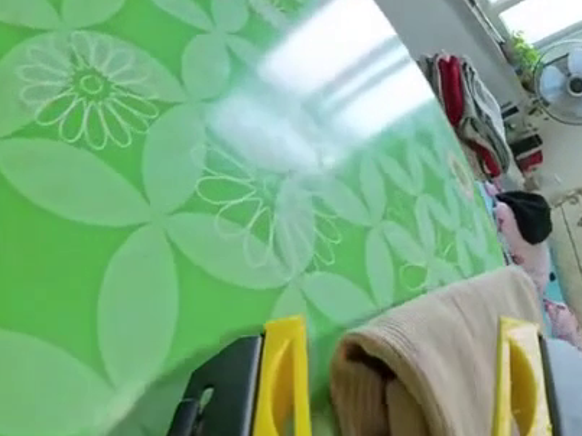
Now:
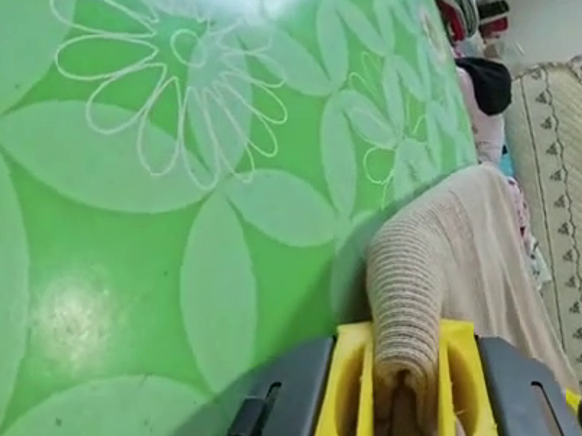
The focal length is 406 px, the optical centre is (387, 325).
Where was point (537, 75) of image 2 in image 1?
[575, 200]
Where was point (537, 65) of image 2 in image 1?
[574, 191]
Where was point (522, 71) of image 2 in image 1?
[560, 199]
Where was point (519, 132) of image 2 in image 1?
[564, 257]
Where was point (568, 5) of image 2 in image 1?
out of view
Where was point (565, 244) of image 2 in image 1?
out of view
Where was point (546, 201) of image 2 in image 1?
out of view
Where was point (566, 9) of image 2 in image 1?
out of view
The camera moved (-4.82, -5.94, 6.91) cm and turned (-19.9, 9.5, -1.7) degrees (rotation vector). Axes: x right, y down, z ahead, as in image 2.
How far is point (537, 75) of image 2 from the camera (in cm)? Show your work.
In image 1: (575, 200)
Lens distortion: too large to triangulate
Depth ≈ 259.3 cm
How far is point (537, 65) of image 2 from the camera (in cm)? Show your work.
In image 1: (574, 191)
Lens distortion: too large to triangulate
Depth ≈ 258.3 cm
